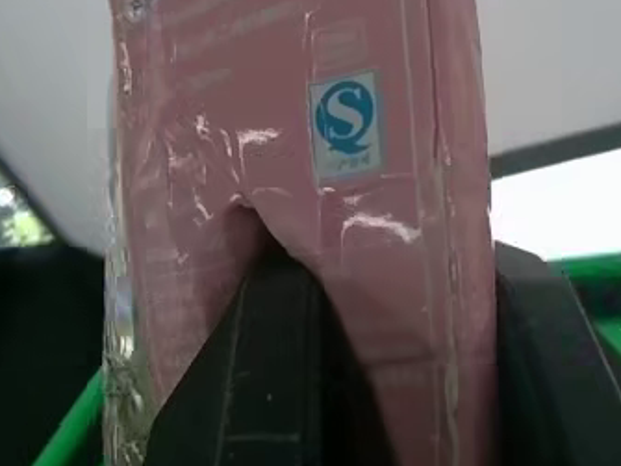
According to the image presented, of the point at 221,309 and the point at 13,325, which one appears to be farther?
the point at 13,325

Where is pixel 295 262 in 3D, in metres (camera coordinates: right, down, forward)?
(-0.002, 0.003, 0.081)

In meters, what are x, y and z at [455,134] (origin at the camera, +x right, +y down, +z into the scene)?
(0.013, -0.009, 0.067)

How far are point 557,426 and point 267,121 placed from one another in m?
0.045

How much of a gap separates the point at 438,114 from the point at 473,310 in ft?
0.060

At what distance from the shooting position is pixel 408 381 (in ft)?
0.224

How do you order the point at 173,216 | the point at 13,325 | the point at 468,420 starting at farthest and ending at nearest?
the point at 13,325
the point at 173,216
the point at 468,420

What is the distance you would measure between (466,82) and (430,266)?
0.058 feet

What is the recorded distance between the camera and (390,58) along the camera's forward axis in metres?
0.071

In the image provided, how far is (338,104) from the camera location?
75 mm

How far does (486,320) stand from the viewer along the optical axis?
6.7 cm

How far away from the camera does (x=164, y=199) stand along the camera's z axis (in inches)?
3.86

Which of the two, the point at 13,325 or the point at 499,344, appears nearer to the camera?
the point at 499,344

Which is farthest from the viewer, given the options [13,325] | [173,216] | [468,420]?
[13,325]

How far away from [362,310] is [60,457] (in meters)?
0.314

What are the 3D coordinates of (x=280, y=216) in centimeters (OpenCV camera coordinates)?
(-0.3, -0.2, 8.1)

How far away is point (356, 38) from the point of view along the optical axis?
74 millimetres

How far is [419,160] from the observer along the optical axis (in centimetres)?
6.8

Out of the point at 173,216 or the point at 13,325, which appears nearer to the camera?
the point at 173,216

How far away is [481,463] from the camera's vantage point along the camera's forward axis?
0.065 metres

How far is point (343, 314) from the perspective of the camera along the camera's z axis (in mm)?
74
